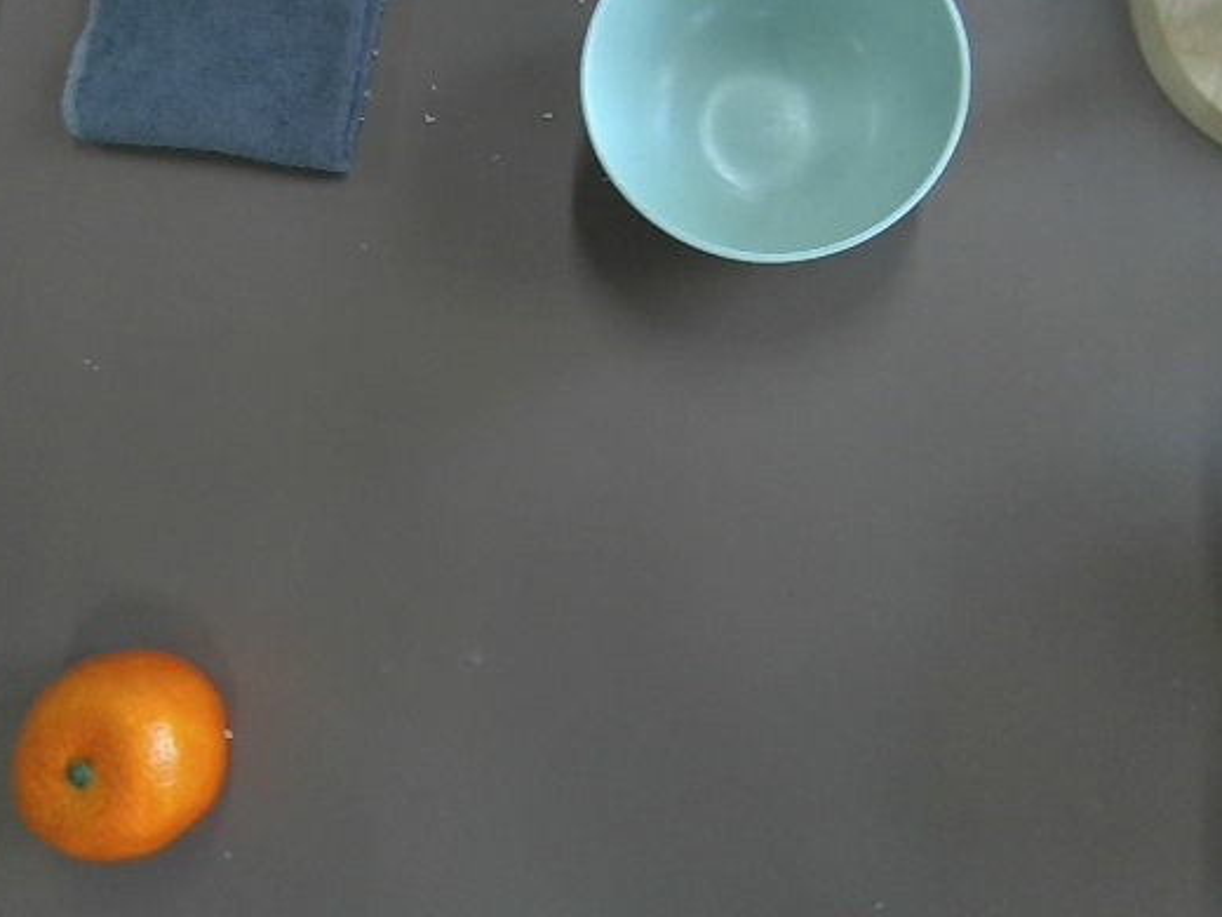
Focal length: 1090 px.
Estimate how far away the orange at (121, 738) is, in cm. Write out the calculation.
Physical size ≈ 7.0 cm
Opposite edges: (121, 652), (121, 857)
Size in pixels = 857 - 652 = 205 px
Distance = focal length × physical size / size in pixels = 1090 × 7.0 / 205 = 37.2 cm
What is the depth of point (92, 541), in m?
0.444
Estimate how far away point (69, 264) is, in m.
0.460
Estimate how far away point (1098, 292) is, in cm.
41.4
